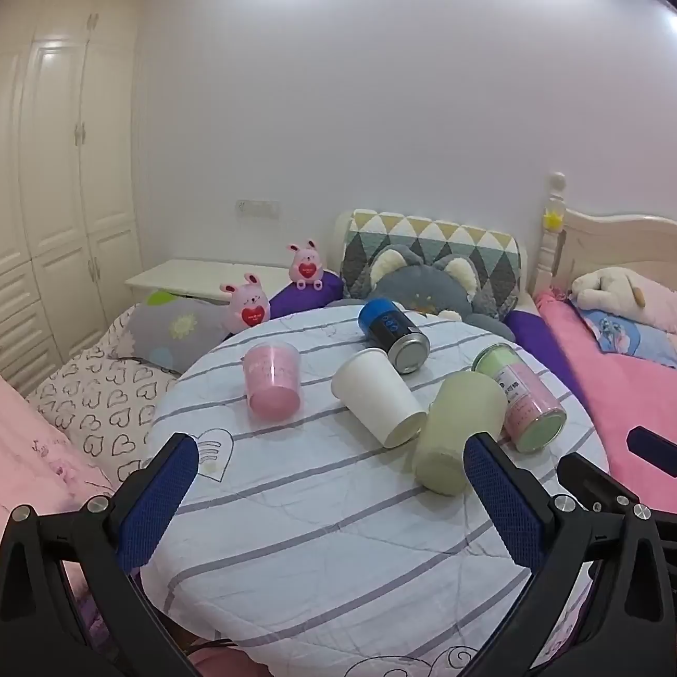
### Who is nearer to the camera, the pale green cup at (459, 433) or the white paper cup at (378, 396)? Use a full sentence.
Of the pale green cup at (459, 433) and the white paper cup at (378, 396), the camera is closer to the pale green cup.

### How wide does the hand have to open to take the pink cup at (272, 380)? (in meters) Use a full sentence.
Edge to edge, the pink cup at (272, 380) spans 0.057 meters.

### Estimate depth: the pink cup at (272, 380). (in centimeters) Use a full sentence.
In this image, the depth of the pink cup at (272, 380) is roughly 31.5 centimeters.

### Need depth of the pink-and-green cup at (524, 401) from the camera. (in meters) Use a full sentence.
In this image, the depth of the pink-and-green cup at (524, 401) is roughly 0.282 meters.

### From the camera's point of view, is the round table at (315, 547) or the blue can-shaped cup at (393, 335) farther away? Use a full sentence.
Looking at the blue can-shaped cup at (393, 335) and the round table at (315, 547), the one further back is the blue can-shaped cup.

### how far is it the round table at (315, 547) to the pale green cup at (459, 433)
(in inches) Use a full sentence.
The segment joining the round table at (315, 547) and the pale green cup at (459, 433) has a length of 5.8 inches.

